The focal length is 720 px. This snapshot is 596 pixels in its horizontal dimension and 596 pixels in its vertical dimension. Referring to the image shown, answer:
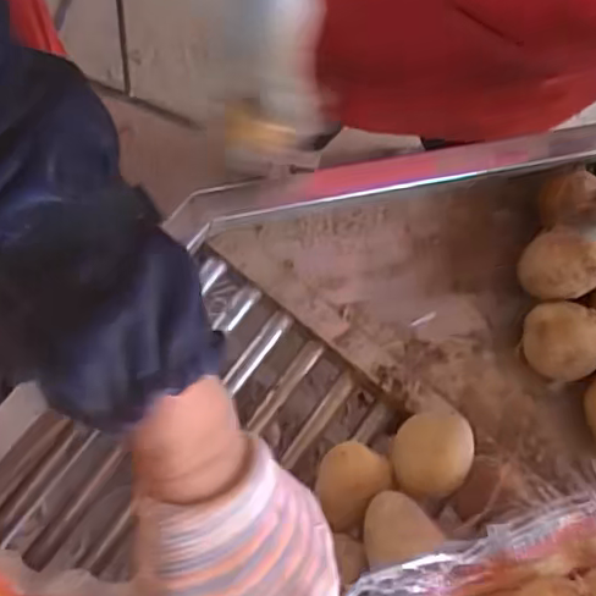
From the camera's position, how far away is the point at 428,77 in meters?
0.735

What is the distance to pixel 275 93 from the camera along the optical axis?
0.446 m

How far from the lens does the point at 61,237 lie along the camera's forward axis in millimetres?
290

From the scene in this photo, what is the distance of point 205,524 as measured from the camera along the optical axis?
0.297 metres

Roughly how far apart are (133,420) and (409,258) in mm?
372

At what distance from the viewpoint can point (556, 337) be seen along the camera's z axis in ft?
1.878

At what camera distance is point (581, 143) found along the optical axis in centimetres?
59.3

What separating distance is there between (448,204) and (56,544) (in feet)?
1.333

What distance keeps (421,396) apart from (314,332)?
0.093 meters

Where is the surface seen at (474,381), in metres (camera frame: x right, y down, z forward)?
(0.134, 0.062, 0.598)

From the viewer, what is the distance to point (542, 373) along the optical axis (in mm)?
589

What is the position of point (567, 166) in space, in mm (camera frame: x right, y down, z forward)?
(216, -110, 611)

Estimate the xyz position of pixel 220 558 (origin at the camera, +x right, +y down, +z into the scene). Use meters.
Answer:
(-0.033, 0.102, 0.298)

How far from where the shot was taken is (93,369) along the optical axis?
28.0 centimetres

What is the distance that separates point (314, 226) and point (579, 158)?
0.719 feet

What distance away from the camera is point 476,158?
575mm

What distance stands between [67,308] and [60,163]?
0.061 metres
